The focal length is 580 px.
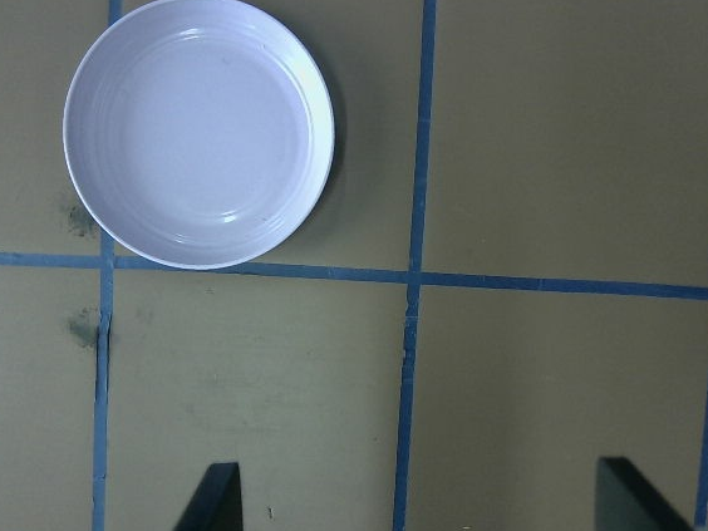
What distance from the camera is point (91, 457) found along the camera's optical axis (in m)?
0.47

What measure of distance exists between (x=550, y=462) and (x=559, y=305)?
0.12 m

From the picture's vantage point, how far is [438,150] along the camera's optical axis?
17.50 inches

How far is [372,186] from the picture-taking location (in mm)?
448

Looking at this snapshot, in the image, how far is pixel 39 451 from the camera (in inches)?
18.53

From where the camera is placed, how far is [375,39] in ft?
1.45

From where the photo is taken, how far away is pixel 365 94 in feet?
1.46

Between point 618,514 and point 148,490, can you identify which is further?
point 148,490

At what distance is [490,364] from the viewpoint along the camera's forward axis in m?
0.45

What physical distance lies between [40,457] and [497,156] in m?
0.43

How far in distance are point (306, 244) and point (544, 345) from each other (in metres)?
0.20

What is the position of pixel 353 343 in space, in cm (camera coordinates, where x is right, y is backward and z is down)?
(0.0, -45.6, 6.1)

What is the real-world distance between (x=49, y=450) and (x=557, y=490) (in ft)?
1.33

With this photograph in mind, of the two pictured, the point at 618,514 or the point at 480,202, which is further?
the point at 480,202

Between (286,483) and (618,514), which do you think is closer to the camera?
(618,514)

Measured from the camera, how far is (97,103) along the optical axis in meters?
0.44

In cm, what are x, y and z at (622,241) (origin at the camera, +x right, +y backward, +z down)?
(20.8, -44.3, -1.9)

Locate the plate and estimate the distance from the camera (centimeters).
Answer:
(197, 131), 44.9 centimeters
